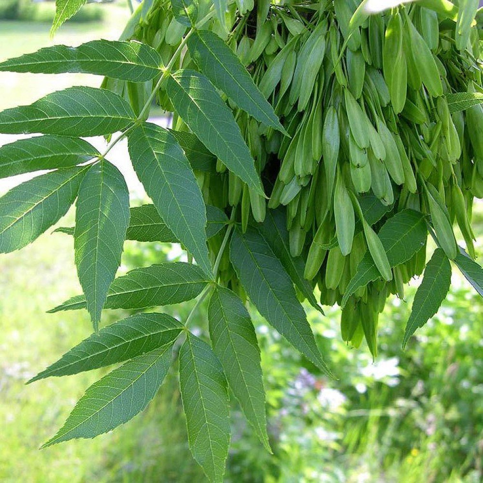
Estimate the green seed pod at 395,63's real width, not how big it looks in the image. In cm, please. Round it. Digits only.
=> 1
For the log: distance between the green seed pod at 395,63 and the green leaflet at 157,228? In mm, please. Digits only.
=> 121
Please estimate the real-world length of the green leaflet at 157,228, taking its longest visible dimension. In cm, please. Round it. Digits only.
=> 7
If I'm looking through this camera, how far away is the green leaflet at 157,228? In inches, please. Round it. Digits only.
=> 17
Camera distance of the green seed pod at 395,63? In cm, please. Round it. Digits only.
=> 40
